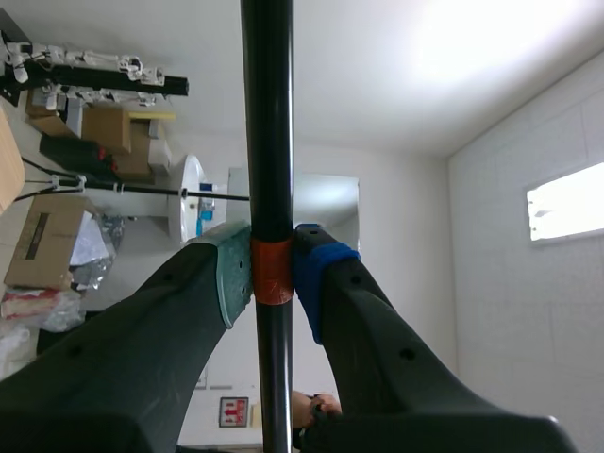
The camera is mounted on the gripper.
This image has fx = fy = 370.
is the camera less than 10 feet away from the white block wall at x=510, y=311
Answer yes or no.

yes

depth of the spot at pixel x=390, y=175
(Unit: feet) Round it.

about 9 feet

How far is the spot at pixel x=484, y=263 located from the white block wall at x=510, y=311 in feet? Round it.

about 1 foot

